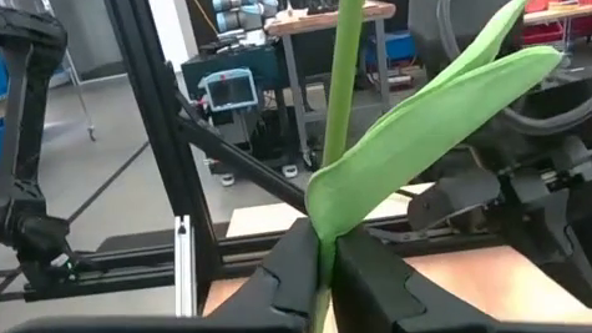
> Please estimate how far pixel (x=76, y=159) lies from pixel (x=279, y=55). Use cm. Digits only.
215.8
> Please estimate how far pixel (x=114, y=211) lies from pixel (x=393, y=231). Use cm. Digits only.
227.3
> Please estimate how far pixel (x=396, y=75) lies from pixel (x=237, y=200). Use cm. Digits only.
175.8
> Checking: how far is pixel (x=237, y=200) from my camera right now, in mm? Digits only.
2240
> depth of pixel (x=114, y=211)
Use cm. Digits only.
243.5
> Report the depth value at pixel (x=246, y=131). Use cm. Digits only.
239.2
